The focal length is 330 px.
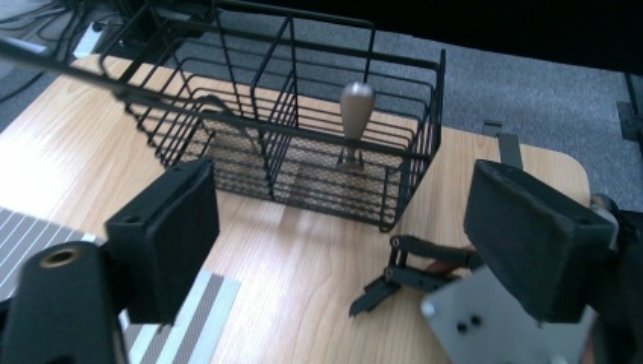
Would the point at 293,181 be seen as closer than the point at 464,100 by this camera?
Yes

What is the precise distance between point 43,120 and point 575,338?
483 mm

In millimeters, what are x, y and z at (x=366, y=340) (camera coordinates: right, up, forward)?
(34, -122, 252)

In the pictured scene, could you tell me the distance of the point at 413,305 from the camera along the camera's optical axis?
0.264 metres

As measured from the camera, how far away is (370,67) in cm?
131.7

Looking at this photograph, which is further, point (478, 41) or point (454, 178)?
point (478, 41)

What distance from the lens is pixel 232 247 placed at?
286 millimetres

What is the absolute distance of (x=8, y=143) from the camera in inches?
13.47

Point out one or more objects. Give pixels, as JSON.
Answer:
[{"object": "utensil handle", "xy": [357, 106]}]

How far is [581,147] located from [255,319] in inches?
51.08

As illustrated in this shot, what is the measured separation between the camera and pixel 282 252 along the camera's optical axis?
0.285m

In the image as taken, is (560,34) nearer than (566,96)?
Yes

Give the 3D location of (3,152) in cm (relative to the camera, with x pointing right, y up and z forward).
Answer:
(-32.7, 3.1, 33.6)

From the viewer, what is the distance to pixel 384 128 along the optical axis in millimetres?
348

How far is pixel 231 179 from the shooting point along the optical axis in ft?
1.035

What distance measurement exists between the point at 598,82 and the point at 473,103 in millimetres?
526

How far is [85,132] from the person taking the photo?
34.9 centimetres

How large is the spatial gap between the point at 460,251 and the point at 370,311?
9.2 centimetres
